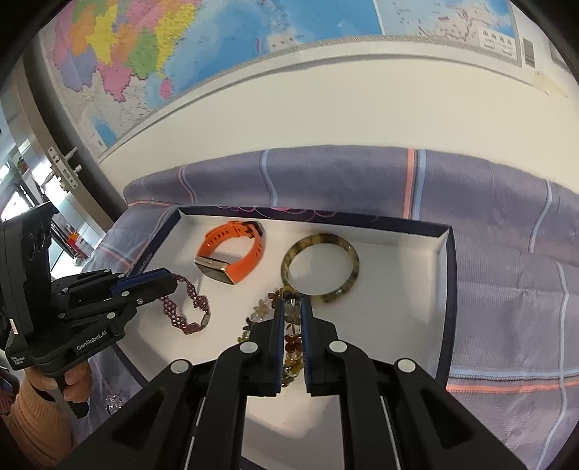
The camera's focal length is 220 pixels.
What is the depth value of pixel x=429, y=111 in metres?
0.141
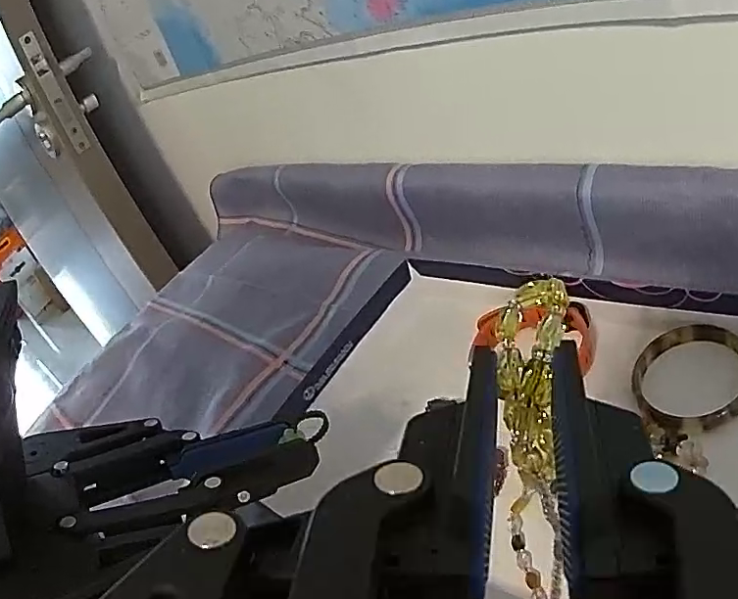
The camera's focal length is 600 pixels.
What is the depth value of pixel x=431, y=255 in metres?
0.486
